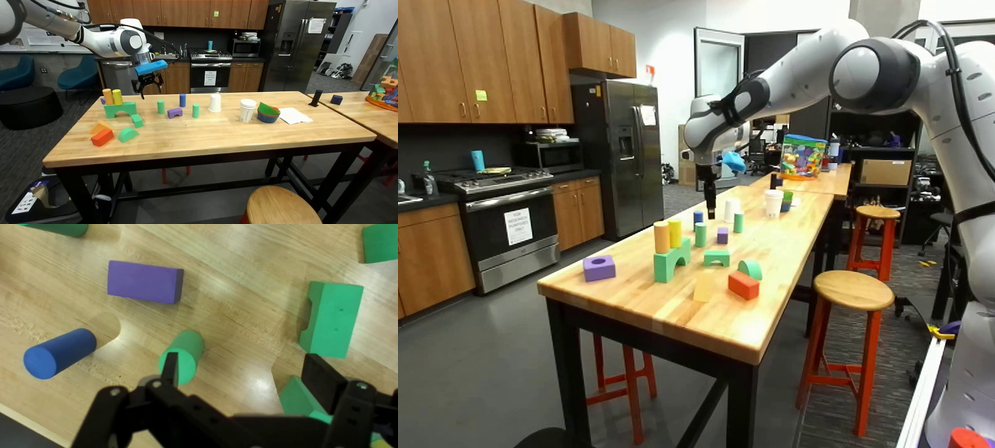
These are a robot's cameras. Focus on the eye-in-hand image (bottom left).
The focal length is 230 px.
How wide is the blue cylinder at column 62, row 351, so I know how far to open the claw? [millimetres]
38 millimetres.
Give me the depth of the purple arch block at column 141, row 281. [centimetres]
24 centimetres.
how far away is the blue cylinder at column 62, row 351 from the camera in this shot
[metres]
0.25 metres.
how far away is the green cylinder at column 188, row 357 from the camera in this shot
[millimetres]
220 millimetres.
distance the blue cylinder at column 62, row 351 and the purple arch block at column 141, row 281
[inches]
5 inches.
